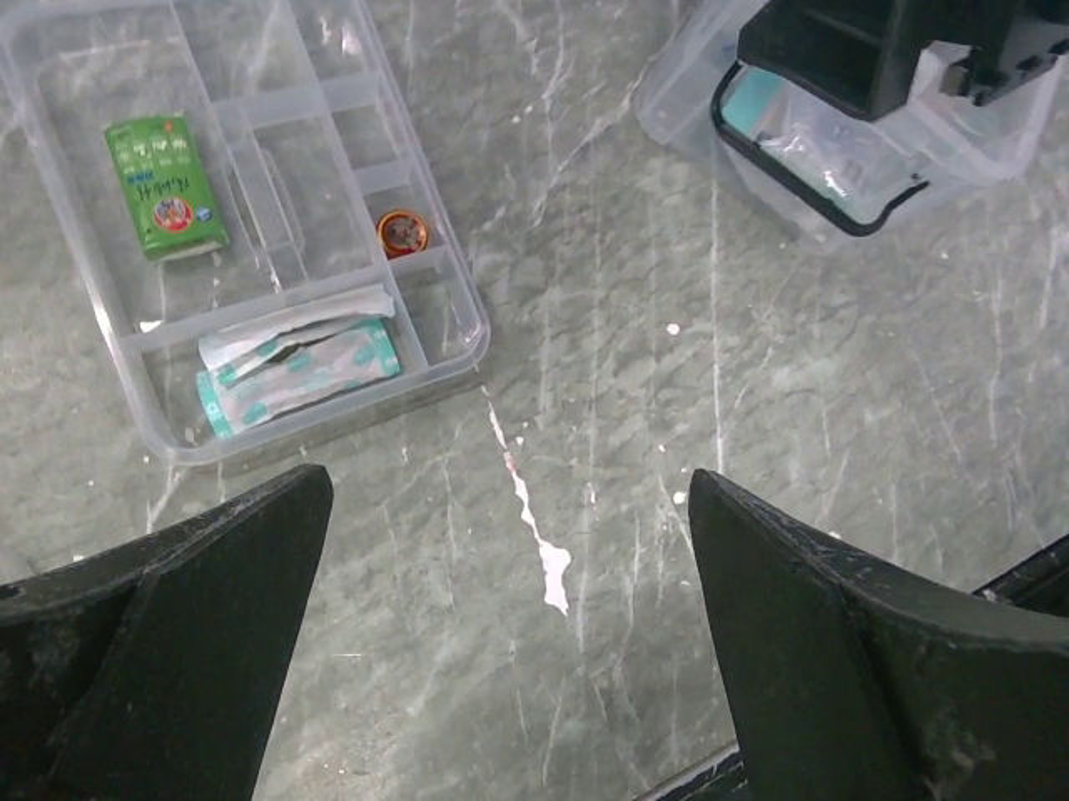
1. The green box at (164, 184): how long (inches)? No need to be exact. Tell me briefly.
It comes to about 2 inches.
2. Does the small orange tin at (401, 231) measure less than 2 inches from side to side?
Yes.
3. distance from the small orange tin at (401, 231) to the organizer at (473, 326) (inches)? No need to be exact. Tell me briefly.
Roughly 2 inches in a straight line.
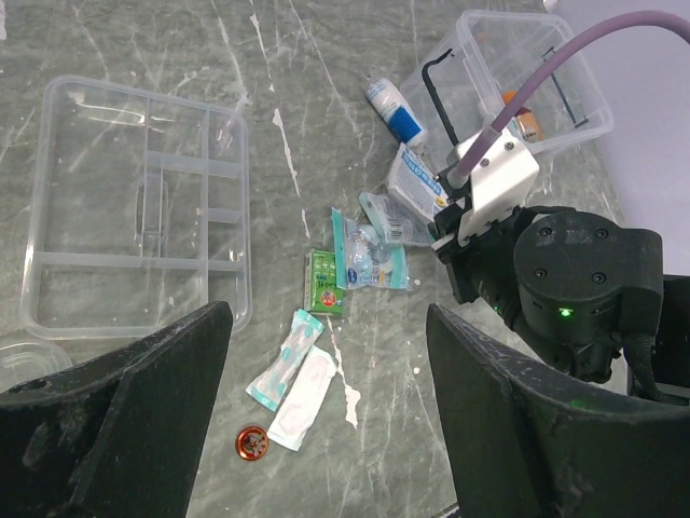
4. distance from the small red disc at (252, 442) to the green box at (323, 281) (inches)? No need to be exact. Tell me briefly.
Roughly 6 inches in a straight line.
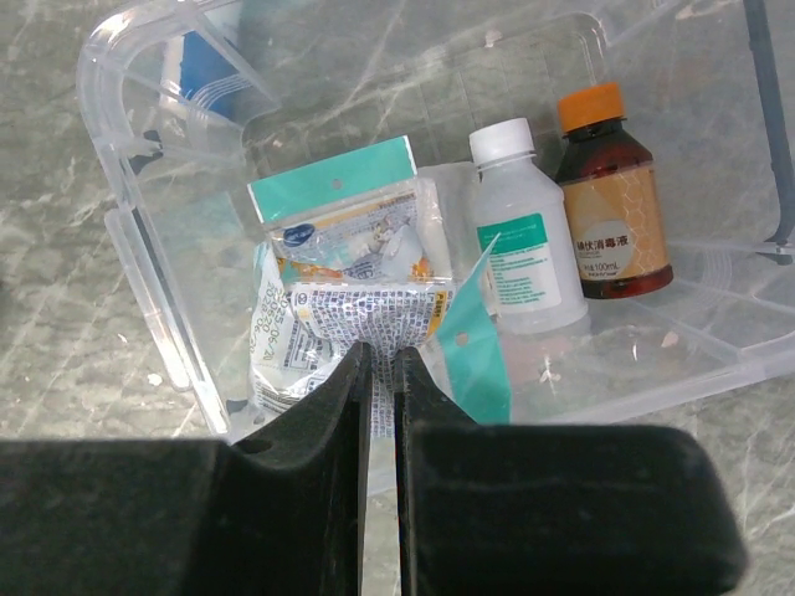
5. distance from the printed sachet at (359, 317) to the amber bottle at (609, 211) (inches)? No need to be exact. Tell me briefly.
Roughly 6 inches in a straight line.
